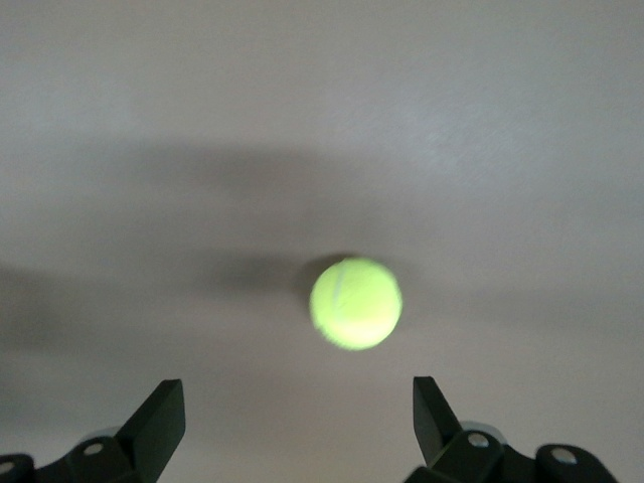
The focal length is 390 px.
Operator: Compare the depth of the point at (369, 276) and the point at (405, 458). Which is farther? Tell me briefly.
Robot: The farther one is the point at (405, 458).
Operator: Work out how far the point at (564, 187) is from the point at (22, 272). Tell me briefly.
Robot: I'd say 0.462 metres.
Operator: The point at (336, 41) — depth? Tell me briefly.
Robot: I'd estimate 0.286 metres.
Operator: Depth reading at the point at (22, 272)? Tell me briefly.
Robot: About 0.343 metres from the camera.
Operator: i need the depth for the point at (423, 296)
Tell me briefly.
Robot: Roughly 0.327 metres.
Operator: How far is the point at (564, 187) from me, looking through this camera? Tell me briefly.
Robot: Approximately 0.300 metres.
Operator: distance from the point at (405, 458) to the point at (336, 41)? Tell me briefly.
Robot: Around 0.365 metres.
